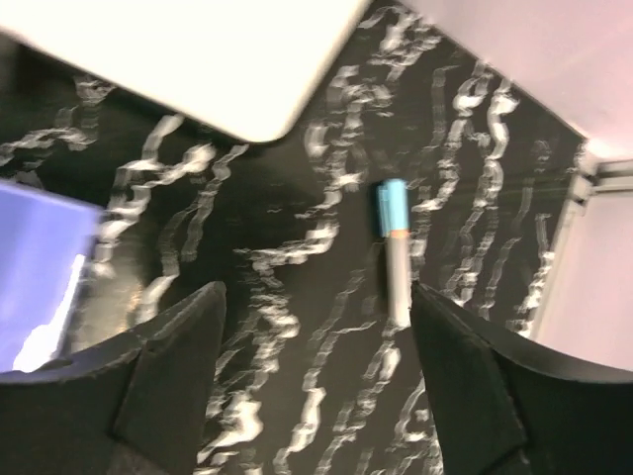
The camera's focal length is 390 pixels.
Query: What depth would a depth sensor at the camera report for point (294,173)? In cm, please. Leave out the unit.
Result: 29.0
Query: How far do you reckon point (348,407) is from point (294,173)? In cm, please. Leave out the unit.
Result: 19.5
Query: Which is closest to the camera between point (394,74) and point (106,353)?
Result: point (106,353)
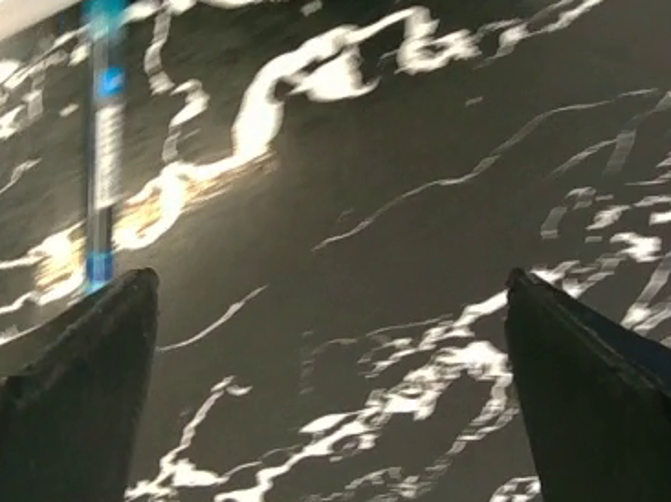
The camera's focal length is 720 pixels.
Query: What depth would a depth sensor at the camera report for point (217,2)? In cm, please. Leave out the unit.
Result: 19.5
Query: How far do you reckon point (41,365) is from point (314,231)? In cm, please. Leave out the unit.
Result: 15.1
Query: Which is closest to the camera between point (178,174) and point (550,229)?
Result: point (178,174)
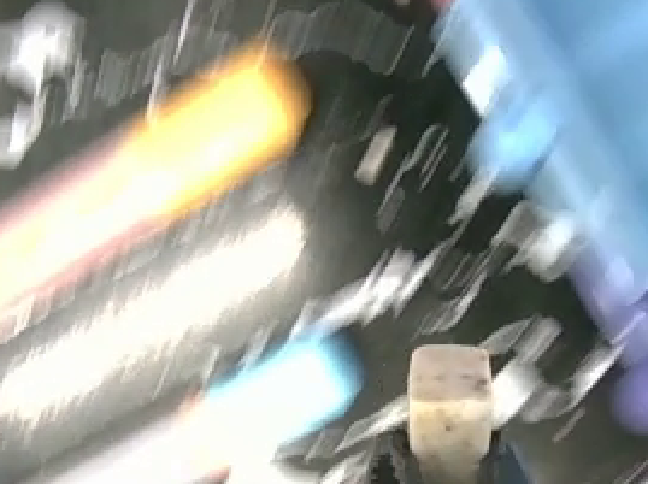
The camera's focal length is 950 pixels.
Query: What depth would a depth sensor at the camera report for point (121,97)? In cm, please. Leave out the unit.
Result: 27.1
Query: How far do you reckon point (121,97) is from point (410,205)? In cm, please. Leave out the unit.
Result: 8.4
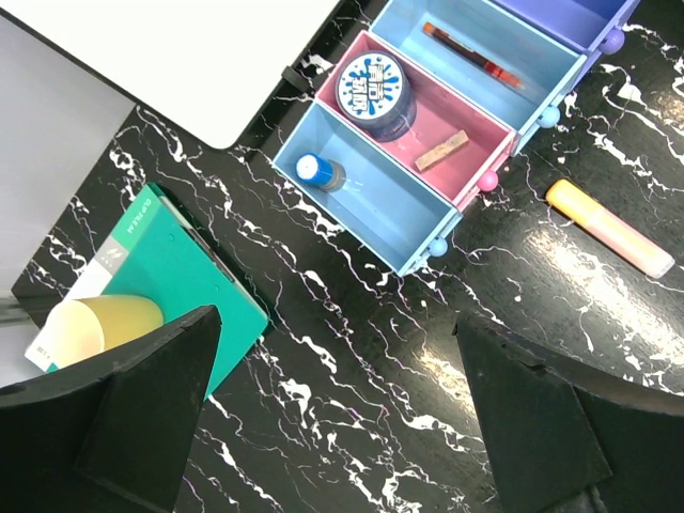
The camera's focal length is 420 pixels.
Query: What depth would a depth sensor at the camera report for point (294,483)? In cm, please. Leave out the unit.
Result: 46.9
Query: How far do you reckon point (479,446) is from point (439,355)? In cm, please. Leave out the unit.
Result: 9.6
